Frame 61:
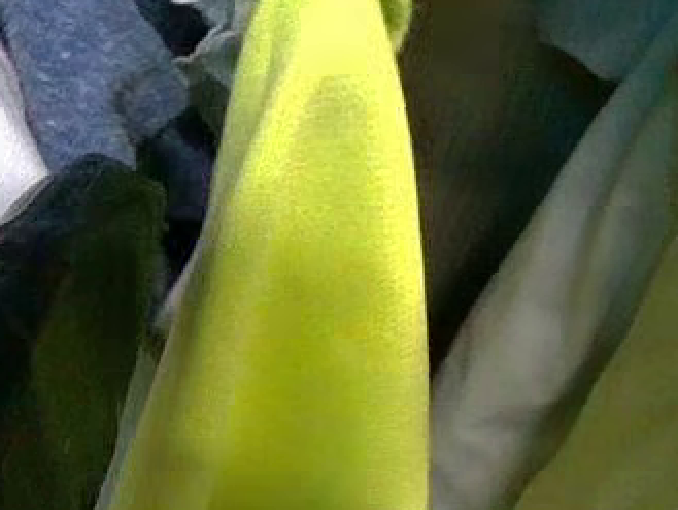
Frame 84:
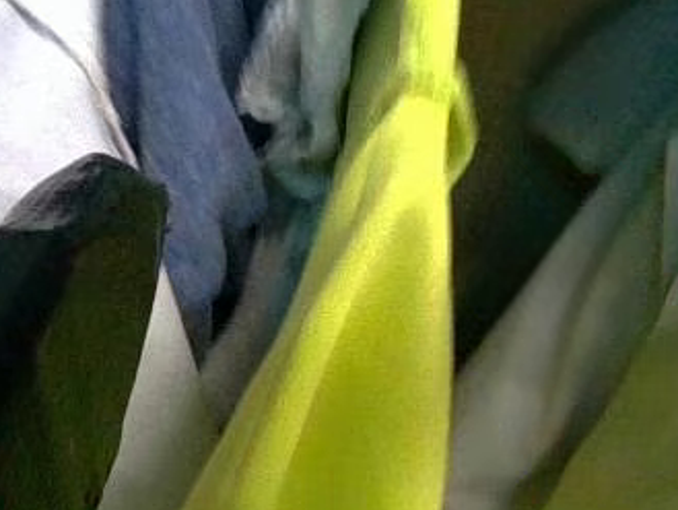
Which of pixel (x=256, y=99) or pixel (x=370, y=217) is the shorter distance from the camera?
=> pixel (x=370, y=217)
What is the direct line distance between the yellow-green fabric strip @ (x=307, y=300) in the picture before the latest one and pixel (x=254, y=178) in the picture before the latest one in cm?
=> 1.6
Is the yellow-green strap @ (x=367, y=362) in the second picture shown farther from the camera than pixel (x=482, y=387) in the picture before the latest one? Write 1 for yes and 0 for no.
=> 0
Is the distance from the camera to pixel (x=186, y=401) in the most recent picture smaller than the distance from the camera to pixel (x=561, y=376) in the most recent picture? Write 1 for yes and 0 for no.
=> 1
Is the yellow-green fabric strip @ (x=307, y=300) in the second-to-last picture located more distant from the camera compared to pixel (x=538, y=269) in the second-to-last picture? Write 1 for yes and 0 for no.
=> 0
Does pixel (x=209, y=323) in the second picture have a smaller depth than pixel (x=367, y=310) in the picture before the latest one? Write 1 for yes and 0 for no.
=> 0
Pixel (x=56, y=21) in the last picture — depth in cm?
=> 12.3
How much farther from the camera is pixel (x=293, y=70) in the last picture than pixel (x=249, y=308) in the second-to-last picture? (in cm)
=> 6.6
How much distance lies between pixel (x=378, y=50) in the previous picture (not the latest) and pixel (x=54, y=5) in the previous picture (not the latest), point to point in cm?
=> 4.7
